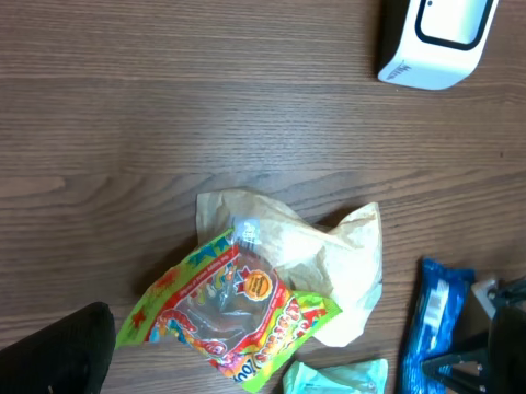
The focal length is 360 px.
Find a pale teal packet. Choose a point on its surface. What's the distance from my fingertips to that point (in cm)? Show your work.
Where the fingertips would meet: at (293, 323), depth ≈ 9.5 cm
Pale teal packet: at (358, 378), depth ≈ 37.8 cm
Ahead = object depth - fingertip depth = 37.8 - 9.5 = 28.3 cm
Right of the fingertips ≈ 6.7 cm
Down from the fingertips ≈ 15.9 cm
Distance = √(ahead² + right² + down²) = √(28.3² + 6.7² + 15.9²) = 33.1 cm
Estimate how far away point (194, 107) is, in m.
0.34
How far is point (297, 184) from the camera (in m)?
0.37
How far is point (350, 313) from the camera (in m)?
0.36
